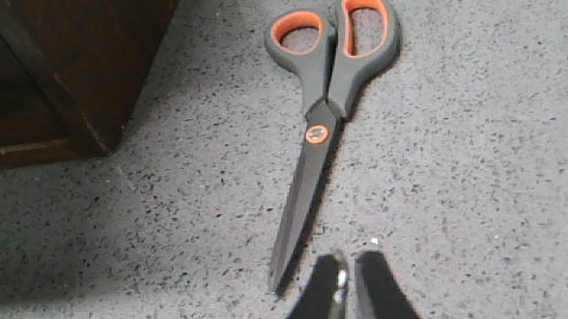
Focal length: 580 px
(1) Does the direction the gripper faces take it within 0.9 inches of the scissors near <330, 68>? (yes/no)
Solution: yes
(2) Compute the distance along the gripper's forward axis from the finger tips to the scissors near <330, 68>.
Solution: 0.211 meters
